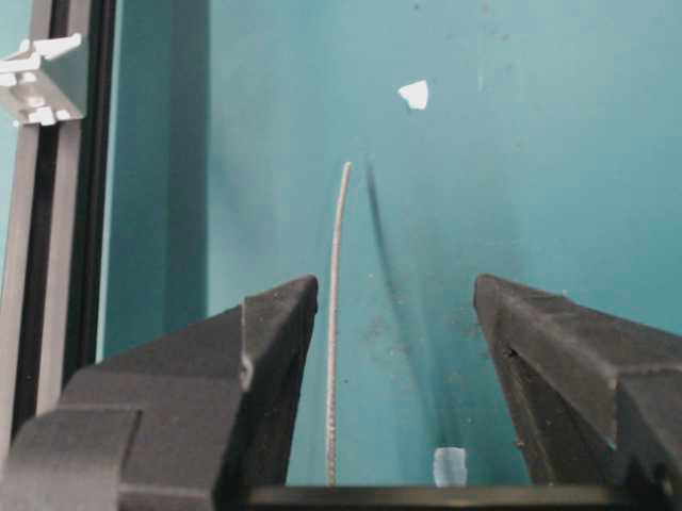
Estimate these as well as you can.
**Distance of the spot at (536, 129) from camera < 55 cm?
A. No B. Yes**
B. Yes

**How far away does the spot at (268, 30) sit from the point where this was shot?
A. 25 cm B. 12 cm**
A. 25 cm

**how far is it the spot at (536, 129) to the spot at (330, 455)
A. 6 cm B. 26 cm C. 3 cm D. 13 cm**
D. 13 cm

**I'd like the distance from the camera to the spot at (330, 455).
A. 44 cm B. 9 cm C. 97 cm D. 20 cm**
D. 20 cm

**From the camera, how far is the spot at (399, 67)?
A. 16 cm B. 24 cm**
B. 24 cm

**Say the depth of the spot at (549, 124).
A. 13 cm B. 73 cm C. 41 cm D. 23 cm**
D. 23 cm

